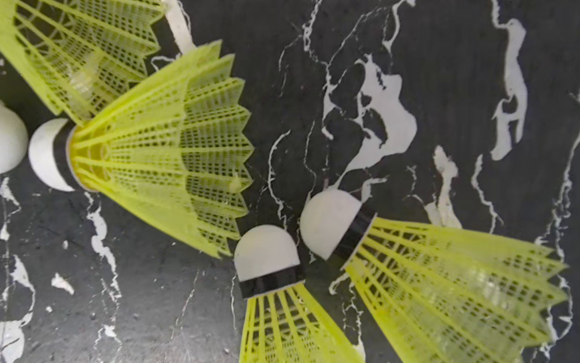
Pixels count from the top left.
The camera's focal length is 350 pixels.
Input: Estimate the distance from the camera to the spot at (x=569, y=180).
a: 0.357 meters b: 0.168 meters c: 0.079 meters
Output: b: 0.168 meters
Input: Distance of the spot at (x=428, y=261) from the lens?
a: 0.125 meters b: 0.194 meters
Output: a: 0.125 meters
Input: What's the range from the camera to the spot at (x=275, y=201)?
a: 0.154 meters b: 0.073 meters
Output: a: 0.154 meters
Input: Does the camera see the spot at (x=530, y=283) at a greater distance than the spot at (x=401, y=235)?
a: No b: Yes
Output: a: No
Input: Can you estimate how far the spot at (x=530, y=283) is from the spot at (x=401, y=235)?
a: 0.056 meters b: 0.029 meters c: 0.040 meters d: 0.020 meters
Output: c: 0.040 meters
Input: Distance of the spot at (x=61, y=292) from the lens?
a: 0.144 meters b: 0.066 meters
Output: a: 0.144 meters
